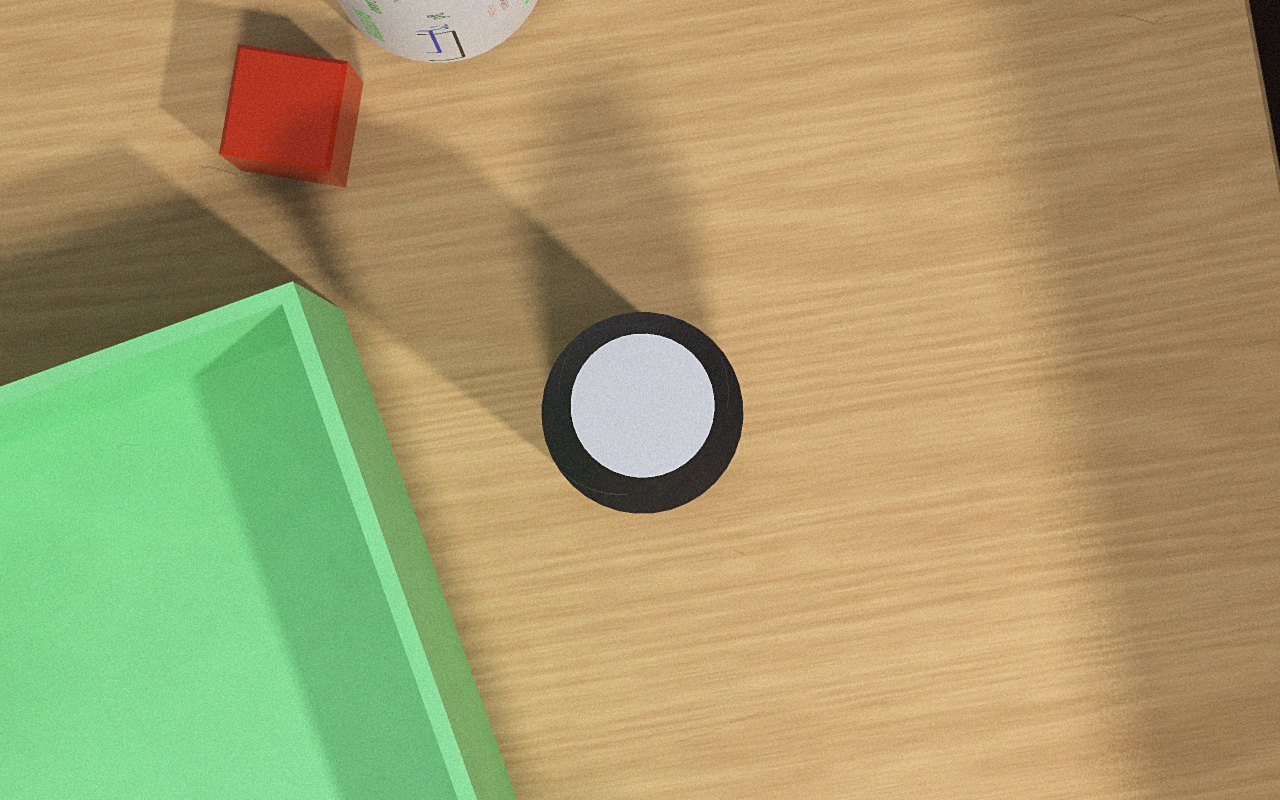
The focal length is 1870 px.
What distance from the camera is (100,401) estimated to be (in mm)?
502

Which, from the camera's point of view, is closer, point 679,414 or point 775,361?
point 679,414

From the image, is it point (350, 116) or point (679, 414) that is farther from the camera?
point (350, 116)

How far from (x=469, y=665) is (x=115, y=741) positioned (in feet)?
0.33

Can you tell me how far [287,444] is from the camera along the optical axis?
0.52 m

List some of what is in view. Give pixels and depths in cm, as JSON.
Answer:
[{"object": "block", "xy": [291, 115], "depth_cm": 49.8}]

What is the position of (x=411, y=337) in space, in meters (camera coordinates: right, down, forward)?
(-0.064, -0.018, 0.525)

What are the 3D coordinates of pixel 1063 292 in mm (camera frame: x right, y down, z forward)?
(119, -30, 525)

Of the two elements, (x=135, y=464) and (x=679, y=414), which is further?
(x=135, y=464)

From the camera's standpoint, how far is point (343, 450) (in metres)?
0.45

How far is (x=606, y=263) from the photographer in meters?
0.53

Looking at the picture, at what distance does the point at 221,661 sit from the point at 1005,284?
0.795 feet

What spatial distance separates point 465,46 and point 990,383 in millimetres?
173

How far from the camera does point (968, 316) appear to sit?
1.723ft

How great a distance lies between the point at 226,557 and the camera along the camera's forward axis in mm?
519

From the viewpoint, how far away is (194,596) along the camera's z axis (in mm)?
519

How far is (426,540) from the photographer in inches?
20.57

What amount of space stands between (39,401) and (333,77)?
11.4cm
